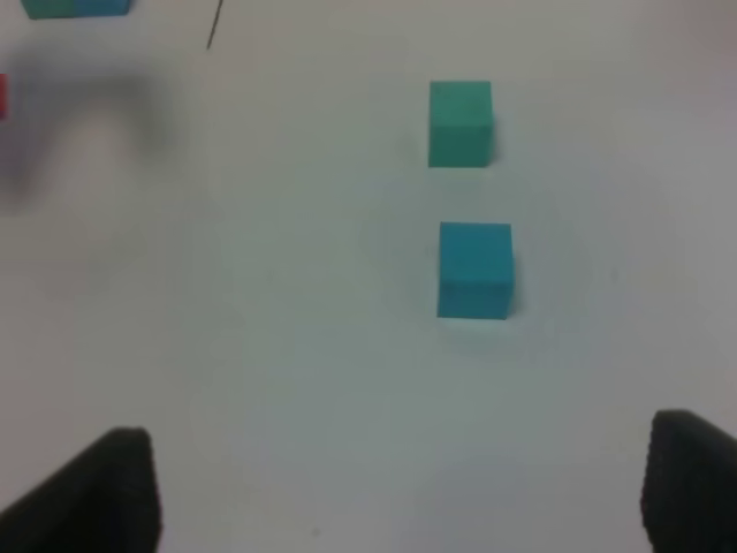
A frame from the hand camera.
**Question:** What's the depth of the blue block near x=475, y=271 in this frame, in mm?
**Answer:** Estimated at 377 mm.

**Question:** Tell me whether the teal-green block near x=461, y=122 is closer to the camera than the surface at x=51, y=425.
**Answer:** No.

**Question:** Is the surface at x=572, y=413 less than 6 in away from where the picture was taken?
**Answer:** No.

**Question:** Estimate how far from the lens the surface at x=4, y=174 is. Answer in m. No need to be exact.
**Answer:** The surface at x=4, y=174 sits about 0.48 m away.

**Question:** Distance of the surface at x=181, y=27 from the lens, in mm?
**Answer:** About 572 mm.

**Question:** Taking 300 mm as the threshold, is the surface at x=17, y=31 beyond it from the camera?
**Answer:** Yes.

